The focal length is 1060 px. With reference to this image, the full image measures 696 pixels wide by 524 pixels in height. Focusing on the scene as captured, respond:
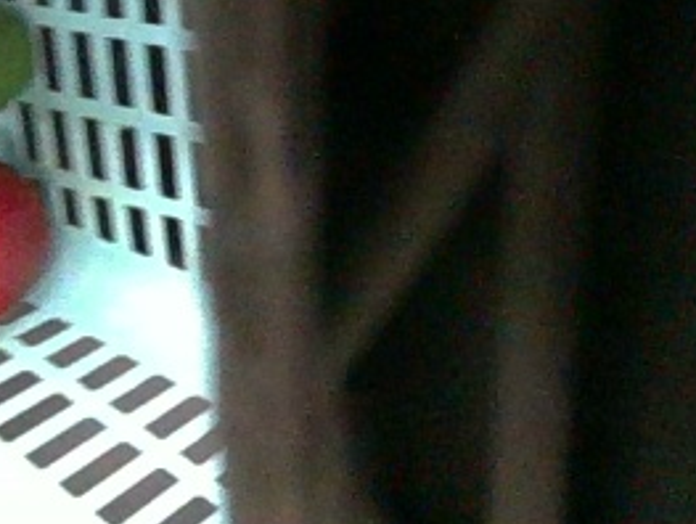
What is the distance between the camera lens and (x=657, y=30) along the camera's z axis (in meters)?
0.07

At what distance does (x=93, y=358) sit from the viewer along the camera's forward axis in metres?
0.31

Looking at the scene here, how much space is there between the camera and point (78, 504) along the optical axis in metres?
0.26

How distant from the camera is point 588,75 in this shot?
6.7 centimetres

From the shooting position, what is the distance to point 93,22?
288 mm

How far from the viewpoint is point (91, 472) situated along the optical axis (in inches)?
10.38

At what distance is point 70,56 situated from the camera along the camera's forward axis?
300 mm

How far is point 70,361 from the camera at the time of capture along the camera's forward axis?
0.999ft

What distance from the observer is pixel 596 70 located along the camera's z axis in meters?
0.07
